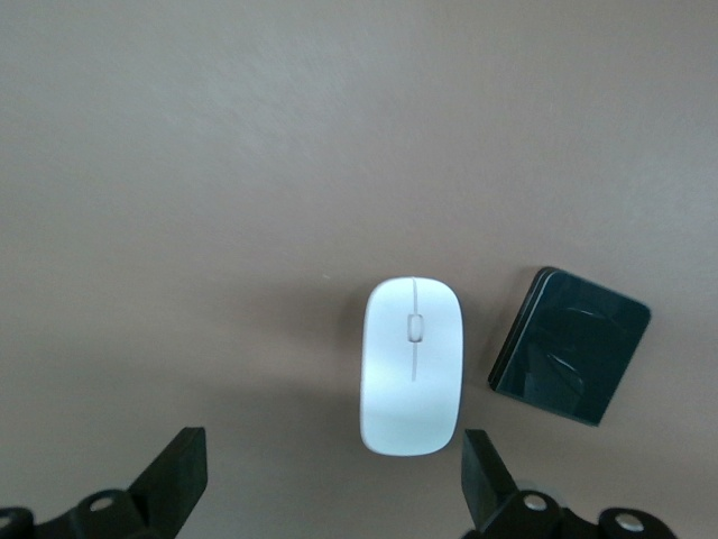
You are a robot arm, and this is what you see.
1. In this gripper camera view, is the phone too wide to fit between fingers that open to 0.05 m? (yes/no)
Yes.
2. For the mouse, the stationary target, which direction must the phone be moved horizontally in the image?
Left.
